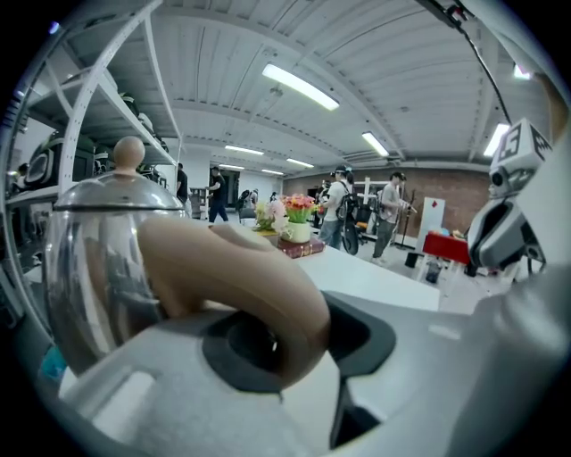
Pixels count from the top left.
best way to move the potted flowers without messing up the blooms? Hold the pot, keep it upright
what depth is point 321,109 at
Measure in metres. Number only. 2.14
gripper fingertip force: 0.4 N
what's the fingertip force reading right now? The fingertip force is reading 0.4 N.
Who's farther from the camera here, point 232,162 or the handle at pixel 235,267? point 232,162
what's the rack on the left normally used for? It's normally used for storing things on its shelves.
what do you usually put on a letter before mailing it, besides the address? A postage stamp
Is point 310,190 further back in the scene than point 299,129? Yep.
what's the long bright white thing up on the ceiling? A ceiling light
